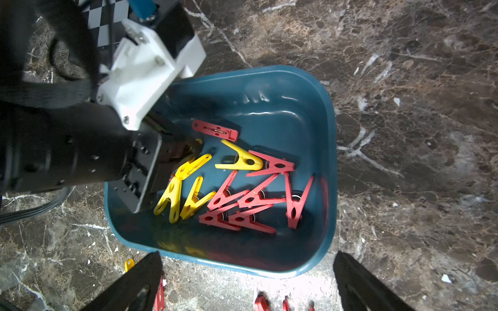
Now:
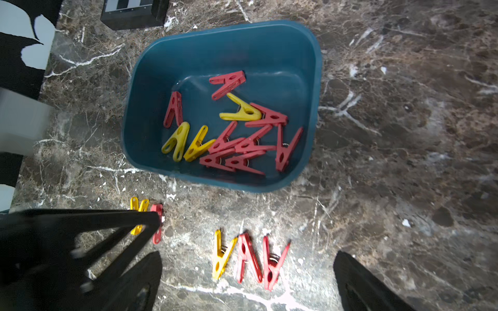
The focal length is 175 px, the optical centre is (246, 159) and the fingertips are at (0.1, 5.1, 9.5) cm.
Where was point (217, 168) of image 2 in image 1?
[220, 228]
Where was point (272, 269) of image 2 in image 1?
out of view
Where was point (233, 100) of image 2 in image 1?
[228, 146]
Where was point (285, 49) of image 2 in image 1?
[285, 91]
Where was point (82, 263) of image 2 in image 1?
out of view
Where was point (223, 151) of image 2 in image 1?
[225, 207]
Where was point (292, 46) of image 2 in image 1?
[294, 89]
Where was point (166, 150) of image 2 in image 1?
[159, 211]
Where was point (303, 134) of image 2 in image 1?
[314, 182]
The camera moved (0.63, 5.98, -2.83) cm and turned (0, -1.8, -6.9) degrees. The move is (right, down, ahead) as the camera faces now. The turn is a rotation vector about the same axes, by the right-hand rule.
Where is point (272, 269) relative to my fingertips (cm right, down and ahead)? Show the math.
Match in image 1: out of view, so can't triangulate
Depth ≈ 20.5 cm
Right of the camera ≈ 3.0 cm
Down from the camera ≈ 12.0 cm
Offset = (right, down, depth) − fingertips = (3.0, 12.0, 20.5) − (0.1, 5.1, 9.5) = (2.9, 6.9, 11.0) cm
Would the fingertips close on that exact spot? no
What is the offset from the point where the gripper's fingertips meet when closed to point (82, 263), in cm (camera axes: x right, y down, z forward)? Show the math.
Match in image 1: out of view, so can't triangulate
Depth ≈ 10.8 cm
Right of the camera ≈ -10.2 cm
Down from the camera ≈ 6.0 cm
Offset = (right, down, depth) − fingertips = (-10.2, 6.0, 10.8) − (0.1, 5.1, 9.5) = (-10.3, 0.9, 1.3) cm
Would the fingertips close on that exact spot? no
